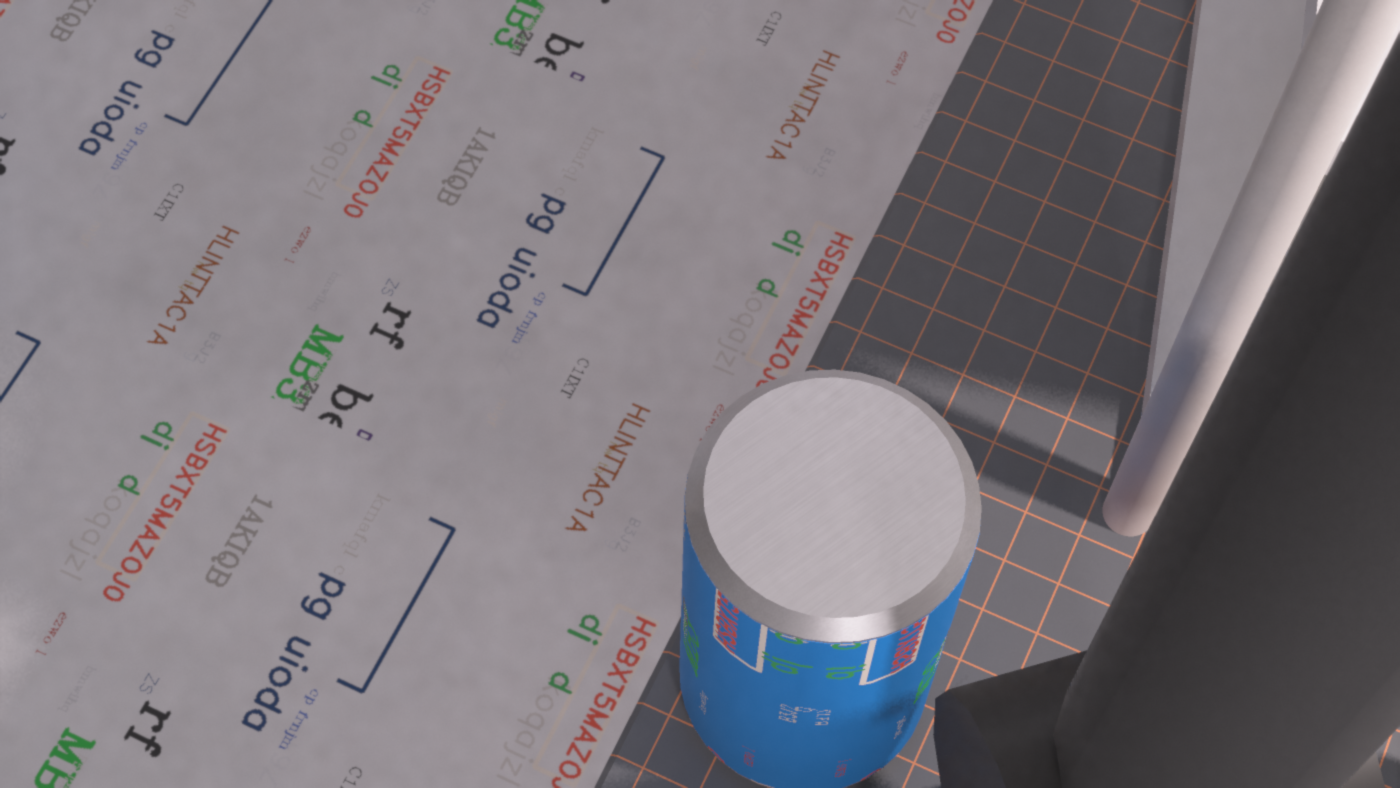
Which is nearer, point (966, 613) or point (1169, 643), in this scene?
point (1169, 643)

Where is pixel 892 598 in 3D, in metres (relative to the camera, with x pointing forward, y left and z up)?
(0.501, -0.042, -0.044)

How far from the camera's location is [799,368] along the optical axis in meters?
1.430

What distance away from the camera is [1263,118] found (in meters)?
0.687

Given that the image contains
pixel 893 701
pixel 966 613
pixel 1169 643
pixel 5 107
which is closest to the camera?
pixel 1169 643

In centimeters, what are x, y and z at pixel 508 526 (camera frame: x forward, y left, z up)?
(138.0, 11.4, -7.9)

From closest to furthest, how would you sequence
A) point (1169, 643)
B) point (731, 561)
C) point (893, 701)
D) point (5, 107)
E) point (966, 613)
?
1. point (1169, 643)
2. point (731, 561)
3. point (893, 701)
4. point (966, 613)
5. point (5, 107)

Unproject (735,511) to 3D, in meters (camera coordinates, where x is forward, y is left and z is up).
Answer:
(0.509, -0.008, -0.026)

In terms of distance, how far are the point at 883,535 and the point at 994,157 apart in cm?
21.8

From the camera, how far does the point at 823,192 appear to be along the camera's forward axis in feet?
4.876

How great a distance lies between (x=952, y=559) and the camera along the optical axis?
506 mm

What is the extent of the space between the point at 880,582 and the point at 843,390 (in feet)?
0.154

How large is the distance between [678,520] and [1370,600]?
3.585 feet

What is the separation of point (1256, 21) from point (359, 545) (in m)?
0.792

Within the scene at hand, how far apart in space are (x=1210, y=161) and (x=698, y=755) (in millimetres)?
233

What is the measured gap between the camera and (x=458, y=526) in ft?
4.525

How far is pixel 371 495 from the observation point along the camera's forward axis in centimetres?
138.7

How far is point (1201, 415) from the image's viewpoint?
1.884 ft

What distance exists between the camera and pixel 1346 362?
26.2cm

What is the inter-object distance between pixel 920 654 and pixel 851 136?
100.2 cm

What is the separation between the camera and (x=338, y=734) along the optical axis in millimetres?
1321

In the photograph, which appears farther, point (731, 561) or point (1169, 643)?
point (731, 561)
